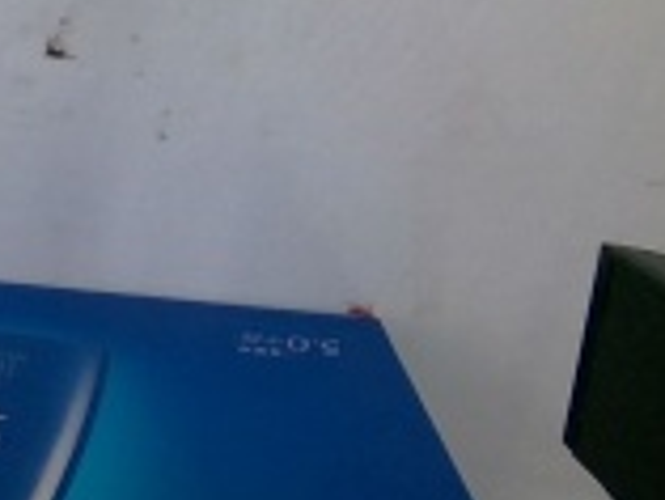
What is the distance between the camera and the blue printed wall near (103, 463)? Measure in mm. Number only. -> 210
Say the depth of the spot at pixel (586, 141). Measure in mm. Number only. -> 323
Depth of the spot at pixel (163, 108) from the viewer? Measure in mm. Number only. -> 293
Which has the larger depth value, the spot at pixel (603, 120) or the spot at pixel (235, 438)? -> spot at pixel (603, 120)
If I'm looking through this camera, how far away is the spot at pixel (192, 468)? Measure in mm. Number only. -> 217
